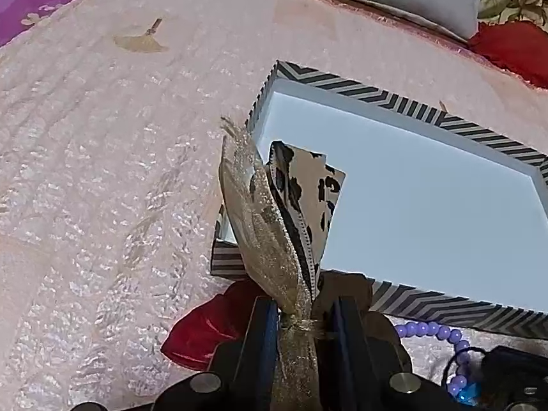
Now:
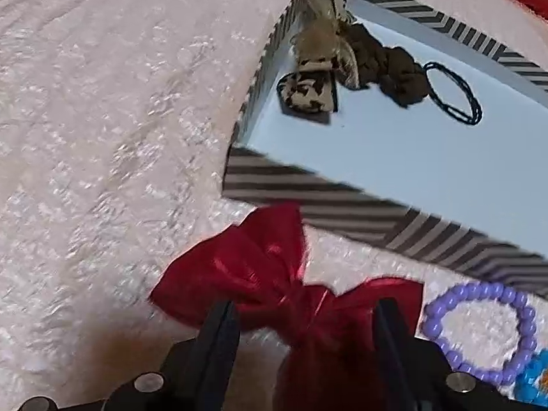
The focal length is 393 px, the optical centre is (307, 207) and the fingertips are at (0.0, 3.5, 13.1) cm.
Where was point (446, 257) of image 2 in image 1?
[386, 308]
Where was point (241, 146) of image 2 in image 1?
[222, 240]
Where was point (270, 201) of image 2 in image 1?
[245, 276]
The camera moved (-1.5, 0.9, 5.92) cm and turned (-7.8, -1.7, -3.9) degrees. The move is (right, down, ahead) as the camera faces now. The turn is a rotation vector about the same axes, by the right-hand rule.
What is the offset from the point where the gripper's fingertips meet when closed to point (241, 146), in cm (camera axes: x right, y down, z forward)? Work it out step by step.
Same point in image 1: (222, 240)
Lens distortion: small
Corrected for the turn = (222, 240) rotated by (7.8, 1.7, 3.9) degrees = (234, 181)
Disparity in y = 181 - 146 = 35 px
Pixels from centre = 181 - 207 = -26 px
Depth = (focal length * move down - pixels from centre * move ahead) / disparity = (393 * 0.9 - (-26) * 5.92) / 35 = (353.7 - (-153.92)) / 35 = 507.62 / 35 = 14.5 cm
Right of the camera = (x - centre x) * depth / focal length = (241 - 307) * 14.5 / 393 = -2.4 cm
Down from the camera = (y - centre y) * depth / focal length = (146 - 207) * 14.5 / 393 = -2.3 cm
Offset = (right, down, depth) - fingertips = (-2.4, -2.3, 14.5) - (0.0, 3.5, 13.1) = (-2.4, -5.8, 1.4) cm
Would the fingertips close on that exact spot? no
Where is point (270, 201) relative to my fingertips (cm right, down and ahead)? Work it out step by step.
Same point in image 1: (245, 276)
Lens distortion: too large to triangulate
Depth ≈ 17.3 cm
Right of the camera = (x - centre x) * depth / focal length = (270 - 307) * 17.3 / 393 = -1.6 cm
Down from the camera = (y - centre y) * depth / focal length = (201 - 207) * 17.3 / 393 = -0.3 cm
Offset = (right, down, depth) - fingertips = (-1.6, -0.3, 17.3) - (0.0, 3.5, 13.1) = (-1.6, -3.8, 4.2) cm
Would the fingertips close on that exact spot? no
